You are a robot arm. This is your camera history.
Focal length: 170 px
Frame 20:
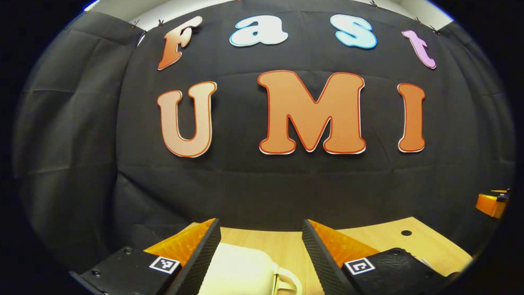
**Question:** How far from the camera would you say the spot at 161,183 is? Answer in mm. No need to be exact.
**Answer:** 664

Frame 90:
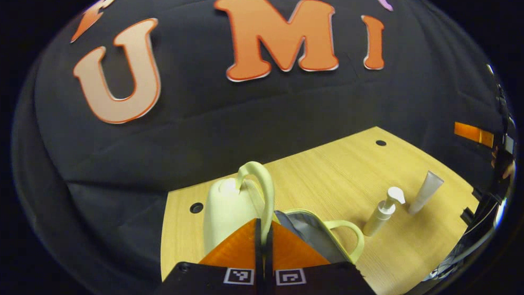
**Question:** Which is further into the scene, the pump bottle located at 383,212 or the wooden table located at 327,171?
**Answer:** wooden table

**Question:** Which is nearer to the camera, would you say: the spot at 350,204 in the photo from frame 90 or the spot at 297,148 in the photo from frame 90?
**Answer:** spot at 350,204 in the photo from frame 90

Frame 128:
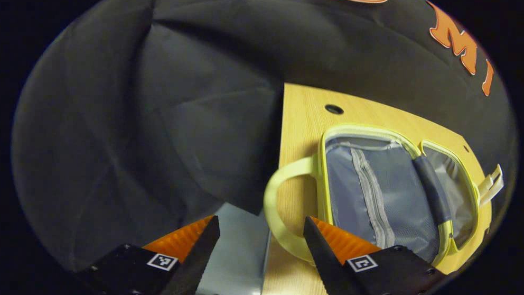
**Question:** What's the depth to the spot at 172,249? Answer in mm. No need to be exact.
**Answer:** 76

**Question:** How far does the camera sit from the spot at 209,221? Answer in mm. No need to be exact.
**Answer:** 128

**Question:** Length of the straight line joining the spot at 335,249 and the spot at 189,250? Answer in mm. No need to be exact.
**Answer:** 94

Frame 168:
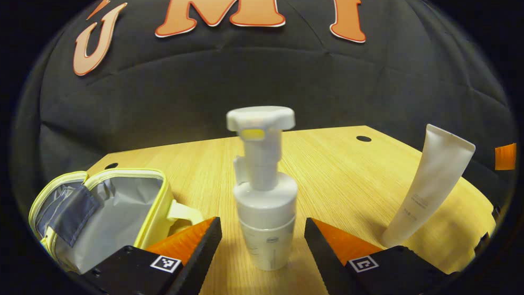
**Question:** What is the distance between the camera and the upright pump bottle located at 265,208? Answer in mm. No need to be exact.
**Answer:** 96

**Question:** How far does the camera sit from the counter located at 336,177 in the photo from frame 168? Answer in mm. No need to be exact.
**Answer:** 325

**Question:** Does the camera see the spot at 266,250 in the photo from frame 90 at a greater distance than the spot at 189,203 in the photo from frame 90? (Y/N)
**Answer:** N

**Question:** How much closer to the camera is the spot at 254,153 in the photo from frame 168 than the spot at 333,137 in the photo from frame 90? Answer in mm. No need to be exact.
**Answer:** 467

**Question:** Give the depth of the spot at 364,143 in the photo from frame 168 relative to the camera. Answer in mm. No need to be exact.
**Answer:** 476

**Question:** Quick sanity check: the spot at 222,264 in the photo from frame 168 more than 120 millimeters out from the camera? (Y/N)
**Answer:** Y

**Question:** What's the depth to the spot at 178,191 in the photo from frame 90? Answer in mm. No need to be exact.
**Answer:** 505

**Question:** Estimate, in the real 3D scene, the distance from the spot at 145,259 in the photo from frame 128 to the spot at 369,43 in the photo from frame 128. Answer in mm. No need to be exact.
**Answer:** 616

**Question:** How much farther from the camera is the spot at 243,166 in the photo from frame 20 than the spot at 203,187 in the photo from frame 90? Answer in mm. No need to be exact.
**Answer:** 105

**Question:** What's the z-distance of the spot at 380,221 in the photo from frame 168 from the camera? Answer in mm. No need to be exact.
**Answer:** 196

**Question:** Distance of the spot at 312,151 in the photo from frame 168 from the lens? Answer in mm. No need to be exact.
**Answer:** 435

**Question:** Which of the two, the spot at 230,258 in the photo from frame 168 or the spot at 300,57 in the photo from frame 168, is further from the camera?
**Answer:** spot at 300,57 in the photo from frame 168

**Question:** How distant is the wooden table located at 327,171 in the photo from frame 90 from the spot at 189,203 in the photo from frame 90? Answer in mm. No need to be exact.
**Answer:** 407

